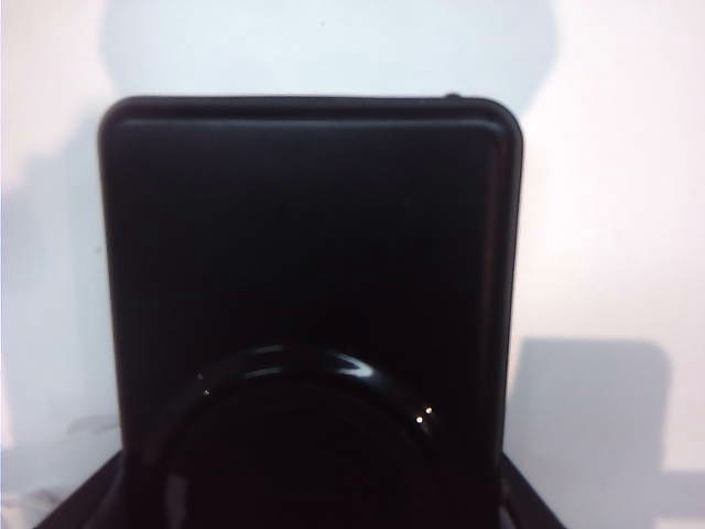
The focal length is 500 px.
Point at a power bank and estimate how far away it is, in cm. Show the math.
Pixel: (310, 244)
Edges: (112, 312), (510, 312)
Apparent span = 510 - 112 = 398 px
Physical span ≈ 6.7 cm
Distance from the camera = focal length × physical span / apparent span = 500 × 6.7 / 398 = 8.4 cm
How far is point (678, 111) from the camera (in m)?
0.094
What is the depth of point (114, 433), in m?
0.109
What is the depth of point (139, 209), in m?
0.082
